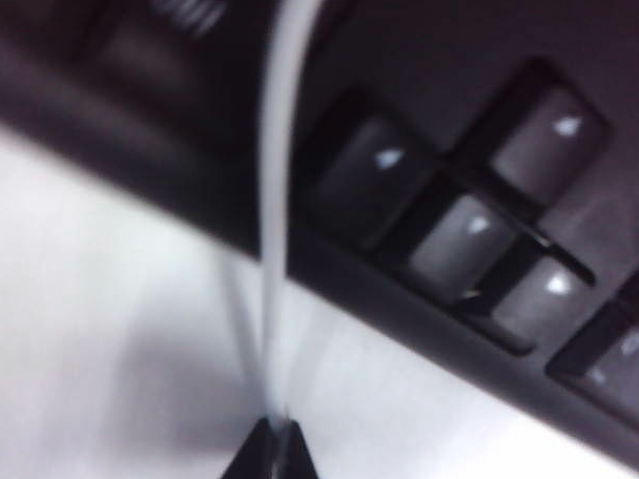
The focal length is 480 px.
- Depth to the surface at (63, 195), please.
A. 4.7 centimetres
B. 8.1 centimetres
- B
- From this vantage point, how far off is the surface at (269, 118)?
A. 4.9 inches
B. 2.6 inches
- B
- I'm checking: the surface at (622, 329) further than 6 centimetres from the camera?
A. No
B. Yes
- B
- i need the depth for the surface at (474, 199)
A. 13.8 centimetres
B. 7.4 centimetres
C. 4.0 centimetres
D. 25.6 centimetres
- B
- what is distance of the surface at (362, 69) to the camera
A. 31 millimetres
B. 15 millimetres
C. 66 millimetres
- C
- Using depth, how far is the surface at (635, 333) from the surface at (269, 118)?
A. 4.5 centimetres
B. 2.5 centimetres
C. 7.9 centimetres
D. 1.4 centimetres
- C
